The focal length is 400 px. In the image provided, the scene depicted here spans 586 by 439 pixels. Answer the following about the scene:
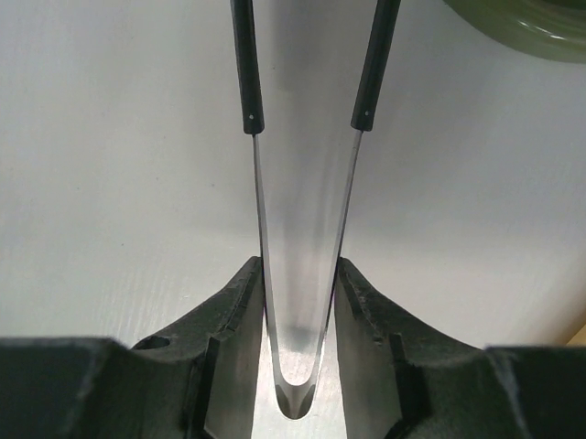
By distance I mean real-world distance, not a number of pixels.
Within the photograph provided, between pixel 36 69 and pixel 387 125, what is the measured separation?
0.136 meters

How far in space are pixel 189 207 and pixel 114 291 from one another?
0.051 m

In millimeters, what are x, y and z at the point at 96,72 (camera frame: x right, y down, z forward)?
(-74, -56, 151)

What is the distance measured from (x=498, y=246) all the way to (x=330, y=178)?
0.257 ft

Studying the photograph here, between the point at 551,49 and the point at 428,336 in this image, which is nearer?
the point at 428,336

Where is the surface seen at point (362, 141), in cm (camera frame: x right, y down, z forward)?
(2.7, -3.1, 15.6)

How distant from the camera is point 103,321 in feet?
0.572

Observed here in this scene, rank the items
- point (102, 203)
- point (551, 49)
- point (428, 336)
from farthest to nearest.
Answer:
1. point (102, 203)
2. point (551, 49)
3. point (428, 336)

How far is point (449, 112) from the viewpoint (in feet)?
0.503

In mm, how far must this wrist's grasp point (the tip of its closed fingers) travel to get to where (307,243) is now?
18

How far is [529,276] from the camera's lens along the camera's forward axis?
0.169 m

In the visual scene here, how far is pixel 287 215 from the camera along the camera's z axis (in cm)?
16.3

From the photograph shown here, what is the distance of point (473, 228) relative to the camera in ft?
0.538

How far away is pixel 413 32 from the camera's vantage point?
0.147 metres

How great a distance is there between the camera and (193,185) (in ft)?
0.527

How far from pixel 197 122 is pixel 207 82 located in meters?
0.015

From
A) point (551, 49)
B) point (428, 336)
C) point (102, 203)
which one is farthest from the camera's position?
point (102, 203)

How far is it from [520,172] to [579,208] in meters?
0.031

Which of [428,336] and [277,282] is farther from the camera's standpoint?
[277,282]

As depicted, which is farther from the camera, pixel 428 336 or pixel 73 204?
pixel 73 204

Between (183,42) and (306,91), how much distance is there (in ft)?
0.162

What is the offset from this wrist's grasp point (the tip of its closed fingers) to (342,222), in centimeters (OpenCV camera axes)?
(1.8, -1.6, 1.4)

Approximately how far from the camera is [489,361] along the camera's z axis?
0.033m

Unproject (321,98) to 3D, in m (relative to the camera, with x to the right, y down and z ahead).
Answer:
(0.011, -0.047, 0.152)

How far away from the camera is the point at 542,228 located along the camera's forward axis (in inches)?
6.45

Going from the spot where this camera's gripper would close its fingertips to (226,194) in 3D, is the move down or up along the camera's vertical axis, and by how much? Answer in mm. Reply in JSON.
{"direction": "up", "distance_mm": 27}

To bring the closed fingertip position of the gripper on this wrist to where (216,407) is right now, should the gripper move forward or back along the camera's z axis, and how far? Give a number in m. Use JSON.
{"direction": "back", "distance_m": 0.089}
